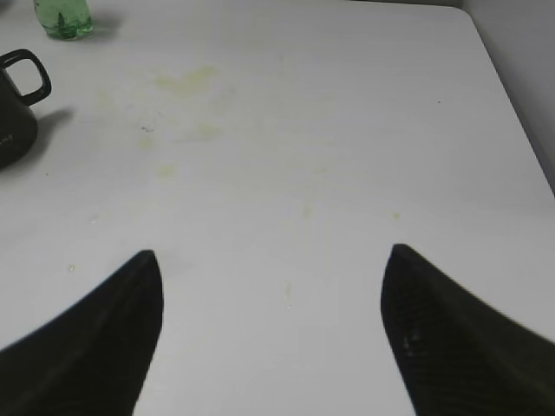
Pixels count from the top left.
<question>What three-part shift, in the hand's frame, reaches the handle? Don't use digits.</question>
<answer>Left by twenty-two centimetres / up by three centimetres / forward by thirty-one centimetres</answer>
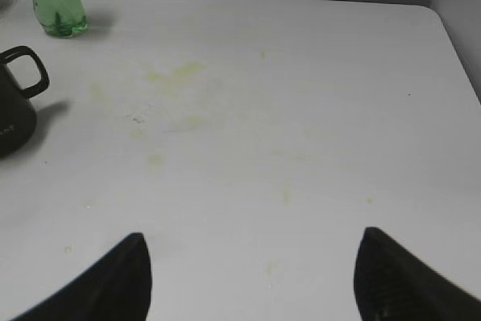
<question>What three-part shift, in the hand's frame, reaches the handle? Don't use digits.</question>
<answer>Left by twenty-two centimetres / up by three centimetres / forward by thirty-one centimetres</answer>
